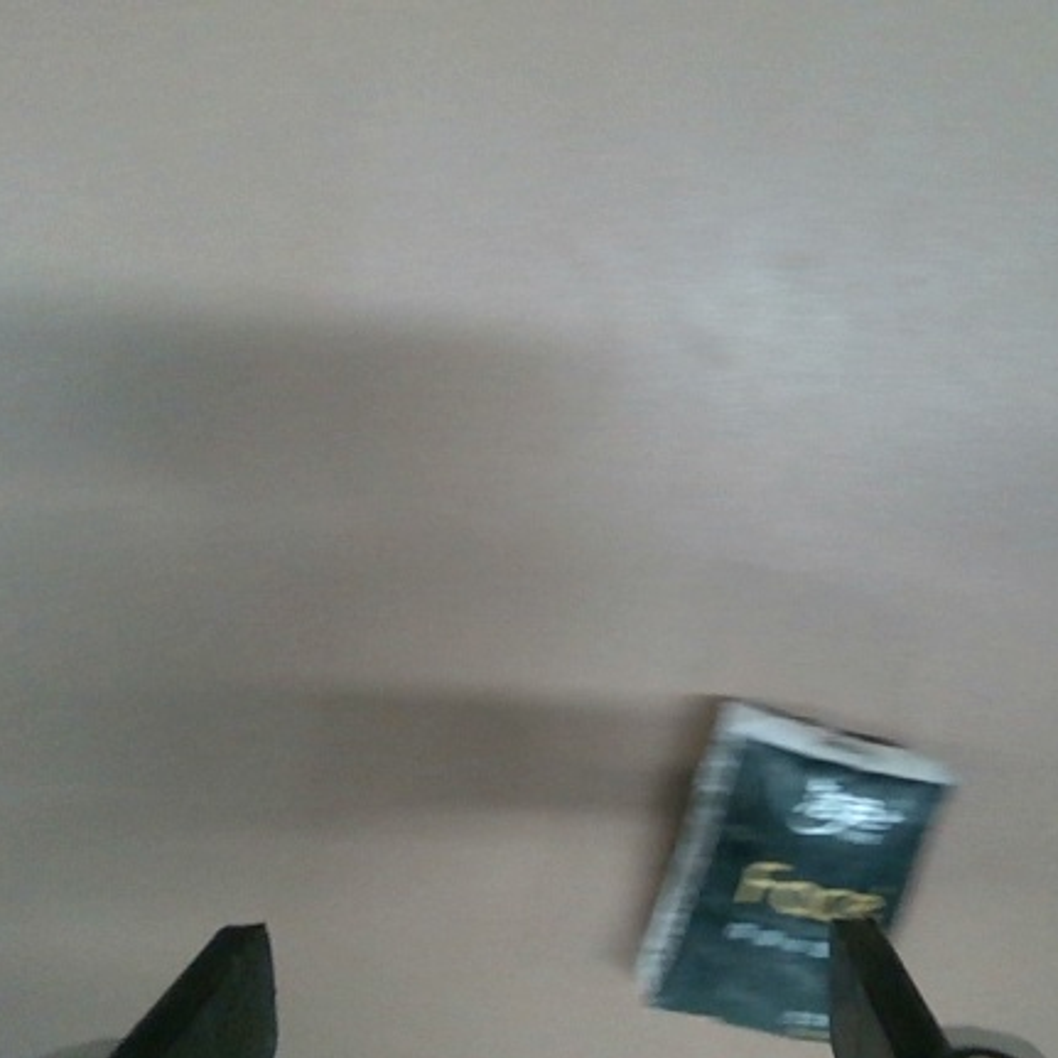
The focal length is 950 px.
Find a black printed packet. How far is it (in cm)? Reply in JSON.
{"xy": [808, 821], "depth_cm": 21.3}
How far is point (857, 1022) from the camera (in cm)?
12.9
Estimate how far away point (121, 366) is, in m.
0.201
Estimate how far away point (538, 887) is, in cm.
23.7
